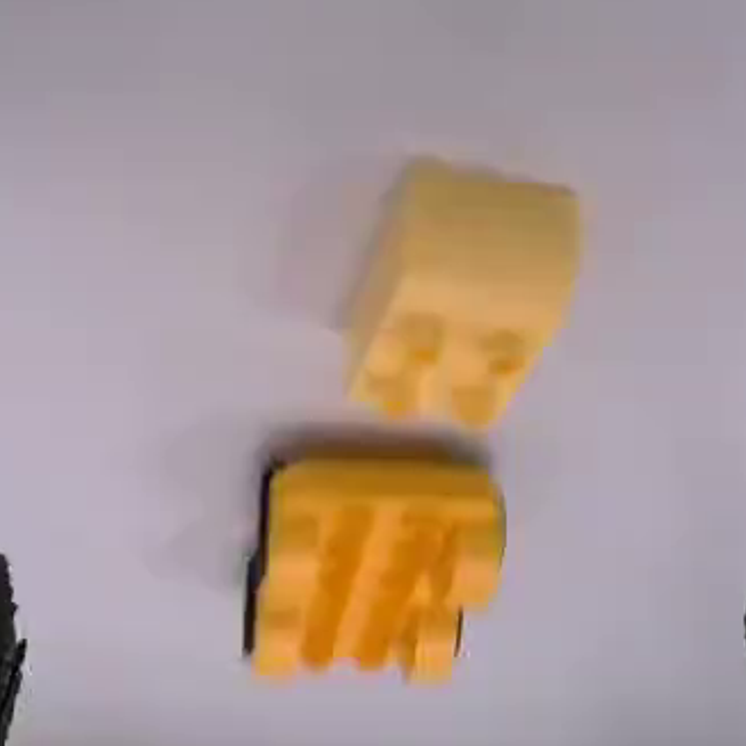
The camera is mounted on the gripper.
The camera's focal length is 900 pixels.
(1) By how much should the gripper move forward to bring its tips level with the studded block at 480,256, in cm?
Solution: 7.0 centimeters.
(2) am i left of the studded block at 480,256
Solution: Yes.
